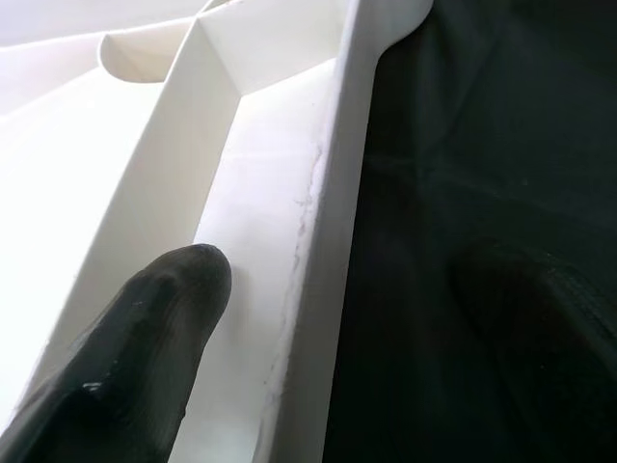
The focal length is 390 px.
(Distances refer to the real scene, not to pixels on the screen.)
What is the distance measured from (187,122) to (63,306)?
7.9cm

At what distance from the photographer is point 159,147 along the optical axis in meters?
0.130

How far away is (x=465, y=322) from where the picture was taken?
3.89 inches

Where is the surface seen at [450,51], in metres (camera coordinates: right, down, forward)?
(0.053, -0.068, 0.152)

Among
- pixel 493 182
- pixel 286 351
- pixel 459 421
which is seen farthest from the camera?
pixel 493 182

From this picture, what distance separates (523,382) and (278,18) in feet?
0.458

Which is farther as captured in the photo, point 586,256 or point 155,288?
point 586,256

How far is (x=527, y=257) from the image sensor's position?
0.260 ft

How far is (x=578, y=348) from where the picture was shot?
0.062m

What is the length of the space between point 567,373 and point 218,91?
150mm

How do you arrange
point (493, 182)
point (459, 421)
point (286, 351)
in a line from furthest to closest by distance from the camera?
point (493, 182) > point (459, 421) > point (286, 351)

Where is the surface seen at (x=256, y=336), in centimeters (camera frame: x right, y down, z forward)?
(-1.4, 2.8, 10.5)

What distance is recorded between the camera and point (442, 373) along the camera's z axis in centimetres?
9.4

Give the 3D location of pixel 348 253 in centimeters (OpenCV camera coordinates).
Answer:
(1.0, 0.6, 10.7)

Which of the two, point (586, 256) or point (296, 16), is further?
point (296, 16)

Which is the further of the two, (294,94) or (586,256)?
(294,94)

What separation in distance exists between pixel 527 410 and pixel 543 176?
0.231ft

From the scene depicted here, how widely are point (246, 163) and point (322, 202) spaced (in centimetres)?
8.4

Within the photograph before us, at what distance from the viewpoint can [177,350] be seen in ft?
0.225

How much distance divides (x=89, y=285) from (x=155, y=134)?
0.182ft

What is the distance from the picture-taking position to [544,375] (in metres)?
0.069

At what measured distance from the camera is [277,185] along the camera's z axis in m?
0.138

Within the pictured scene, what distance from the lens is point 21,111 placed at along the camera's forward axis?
0.196 m
